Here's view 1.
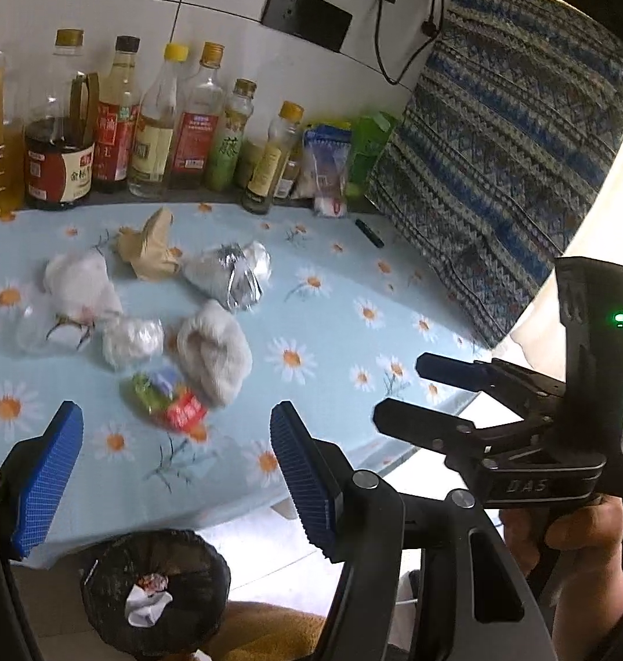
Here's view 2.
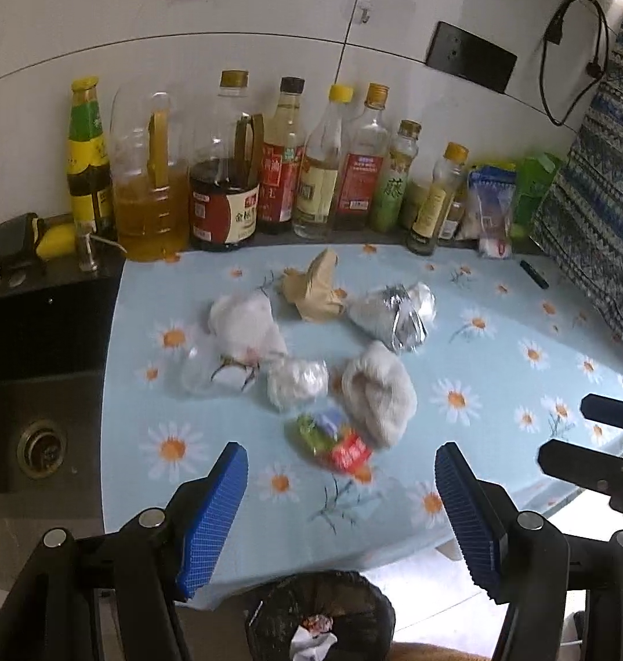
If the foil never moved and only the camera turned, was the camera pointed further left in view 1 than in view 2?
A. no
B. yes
A
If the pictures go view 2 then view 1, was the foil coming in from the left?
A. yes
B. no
B
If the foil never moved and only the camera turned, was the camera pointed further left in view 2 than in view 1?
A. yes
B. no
A
